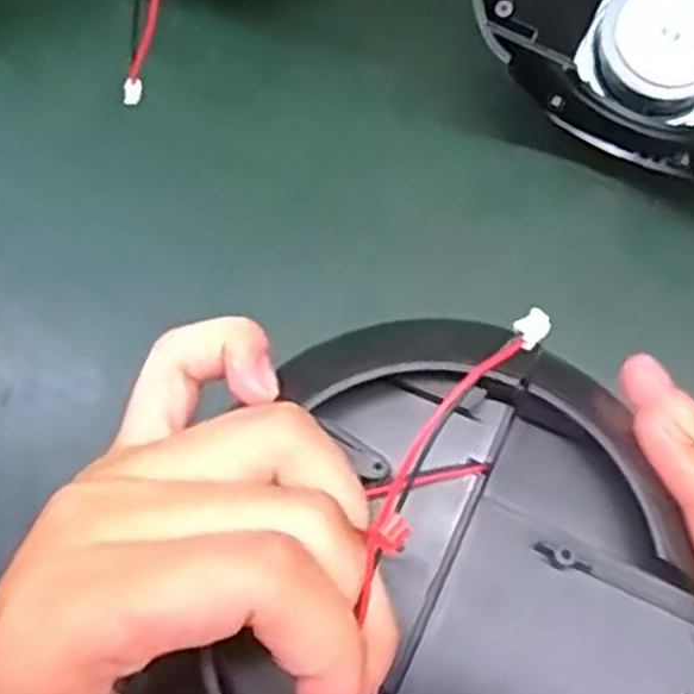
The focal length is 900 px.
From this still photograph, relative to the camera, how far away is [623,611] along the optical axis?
20.6 centimetres

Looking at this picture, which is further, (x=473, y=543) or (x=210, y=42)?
(x=210, y=42)

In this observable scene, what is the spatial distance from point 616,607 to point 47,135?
0.831 ft

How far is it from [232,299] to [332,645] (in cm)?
17.2

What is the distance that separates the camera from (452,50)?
1.078 feet

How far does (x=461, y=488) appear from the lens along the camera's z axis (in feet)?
0.711

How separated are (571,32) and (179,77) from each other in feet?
0.480

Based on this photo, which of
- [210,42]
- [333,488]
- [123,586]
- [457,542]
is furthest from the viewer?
[210,42]

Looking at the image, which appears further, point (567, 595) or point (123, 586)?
point (567, 595)

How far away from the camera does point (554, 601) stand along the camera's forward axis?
0.209m

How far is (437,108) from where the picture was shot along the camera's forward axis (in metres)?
0.326

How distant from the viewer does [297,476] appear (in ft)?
0.626

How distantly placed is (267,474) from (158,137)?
0.598ft

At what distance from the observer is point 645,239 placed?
306 millimetres

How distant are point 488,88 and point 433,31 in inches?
1.30

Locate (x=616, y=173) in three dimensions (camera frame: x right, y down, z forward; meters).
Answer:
(0.097, -0.063, 0.310)

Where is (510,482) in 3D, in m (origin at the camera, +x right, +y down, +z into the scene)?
(0.039, 0.032, 0.215)

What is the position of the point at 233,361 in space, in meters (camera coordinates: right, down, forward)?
(-0.025, 0.002, 0.210)

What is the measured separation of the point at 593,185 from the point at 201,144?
144 millimetres

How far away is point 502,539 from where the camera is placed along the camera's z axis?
0.212 metres

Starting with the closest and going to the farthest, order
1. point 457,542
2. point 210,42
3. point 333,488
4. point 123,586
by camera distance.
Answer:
point 123,586 → point 333,488 → point 457,542 → point 210,42

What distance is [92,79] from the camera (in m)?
0.334

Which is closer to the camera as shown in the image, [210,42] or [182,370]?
[182,370]
